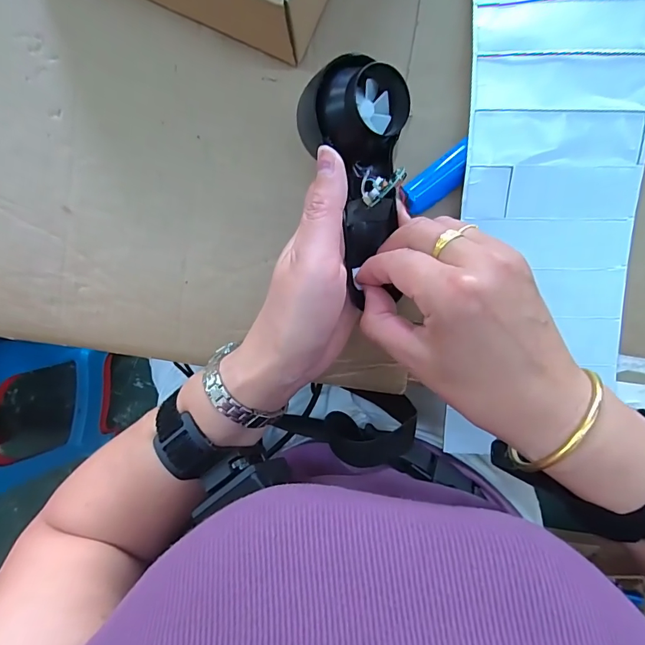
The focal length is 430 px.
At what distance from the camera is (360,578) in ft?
0.77

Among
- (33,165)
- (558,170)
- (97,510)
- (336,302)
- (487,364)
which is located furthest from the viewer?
(33,165)

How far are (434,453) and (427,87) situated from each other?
0.924 feet

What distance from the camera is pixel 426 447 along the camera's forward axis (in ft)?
1.14

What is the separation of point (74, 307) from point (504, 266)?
31.7 cm

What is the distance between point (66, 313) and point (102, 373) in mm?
748

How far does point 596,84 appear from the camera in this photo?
0.29 meters

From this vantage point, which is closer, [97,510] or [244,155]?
[97,510]

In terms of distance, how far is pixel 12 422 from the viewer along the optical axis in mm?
1146

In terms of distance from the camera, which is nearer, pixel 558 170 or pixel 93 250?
pixel 558 170

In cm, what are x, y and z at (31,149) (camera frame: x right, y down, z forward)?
(-22.9, -13.6, 33.7)

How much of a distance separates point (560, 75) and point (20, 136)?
0.40 meters

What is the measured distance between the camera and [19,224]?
0.34 meters

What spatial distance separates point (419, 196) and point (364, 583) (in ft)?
0.81

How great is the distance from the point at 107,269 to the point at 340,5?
0.881 ft

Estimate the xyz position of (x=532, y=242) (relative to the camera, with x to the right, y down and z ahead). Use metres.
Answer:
(0.157, -0.060, 0.320)

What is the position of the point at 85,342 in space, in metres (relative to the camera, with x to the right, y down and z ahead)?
(-0.191, 0.016, 0.346)

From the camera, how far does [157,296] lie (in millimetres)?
340

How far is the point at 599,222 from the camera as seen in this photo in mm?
316

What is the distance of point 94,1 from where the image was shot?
32.3cm

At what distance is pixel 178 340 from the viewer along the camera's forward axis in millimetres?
341

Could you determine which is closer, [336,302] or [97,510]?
[336,302]

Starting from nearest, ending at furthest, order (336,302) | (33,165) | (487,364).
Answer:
(487,364), (336,302), (33,165)
